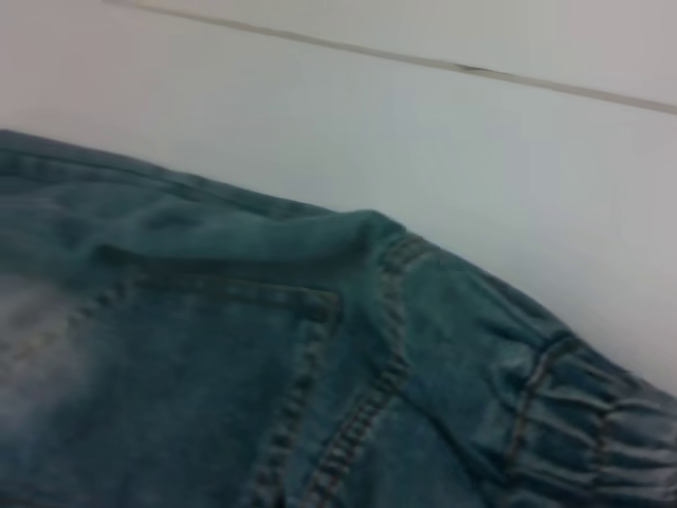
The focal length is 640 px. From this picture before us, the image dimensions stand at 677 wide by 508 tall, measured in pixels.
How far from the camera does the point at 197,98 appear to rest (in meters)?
0.355

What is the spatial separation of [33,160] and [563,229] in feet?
0.894

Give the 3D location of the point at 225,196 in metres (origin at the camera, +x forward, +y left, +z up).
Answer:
(0.314, 0.059, 0.029)

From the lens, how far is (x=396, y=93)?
1.074 feet

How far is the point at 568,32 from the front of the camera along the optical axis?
32.4 centimetres

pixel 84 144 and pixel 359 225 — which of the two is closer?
pixel 359 225

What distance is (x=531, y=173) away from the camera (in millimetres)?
288

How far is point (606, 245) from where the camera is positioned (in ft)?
0.868

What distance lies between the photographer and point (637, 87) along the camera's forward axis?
29.9 centimetres

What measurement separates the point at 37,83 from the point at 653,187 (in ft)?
1.133

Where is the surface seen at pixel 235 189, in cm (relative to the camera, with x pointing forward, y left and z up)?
(31.5, 5.4, 3.2)

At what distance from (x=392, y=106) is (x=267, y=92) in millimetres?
71

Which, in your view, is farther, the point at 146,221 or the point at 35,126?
the point at 35,126

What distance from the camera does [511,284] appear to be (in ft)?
0.866

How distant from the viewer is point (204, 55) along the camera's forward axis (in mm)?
371

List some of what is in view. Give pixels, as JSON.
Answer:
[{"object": "puckered band", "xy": [592, 424]}]

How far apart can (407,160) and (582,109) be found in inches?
3.28
